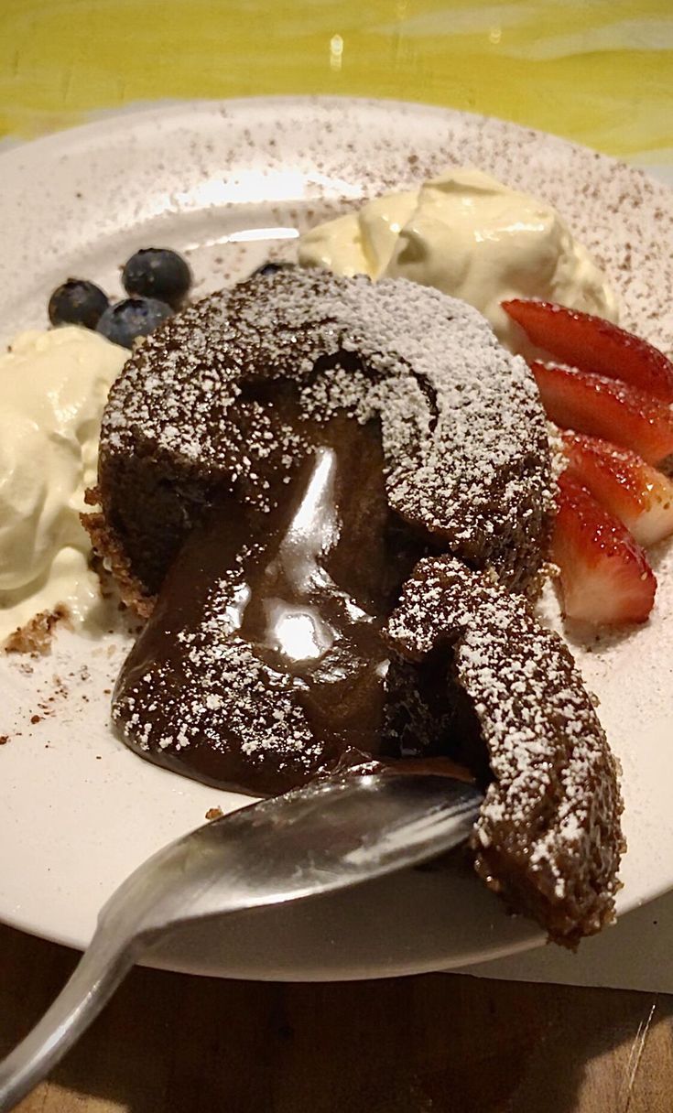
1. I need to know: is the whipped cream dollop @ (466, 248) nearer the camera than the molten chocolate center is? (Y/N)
N
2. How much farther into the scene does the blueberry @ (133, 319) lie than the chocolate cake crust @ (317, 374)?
Close to 4.0 centimeters.
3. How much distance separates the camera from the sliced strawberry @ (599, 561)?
Looks like 23.6 centimeters.
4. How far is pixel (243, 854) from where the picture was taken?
Somewhere near 18.5 centimeters.
